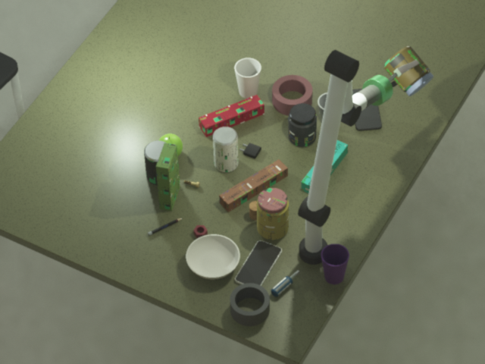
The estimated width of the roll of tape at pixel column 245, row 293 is 0.1 m.
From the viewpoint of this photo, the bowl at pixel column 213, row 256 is 4.5 m away.
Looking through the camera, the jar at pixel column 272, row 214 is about 4.4 m away.
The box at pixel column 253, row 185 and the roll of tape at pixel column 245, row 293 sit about 0.3 m from each other.
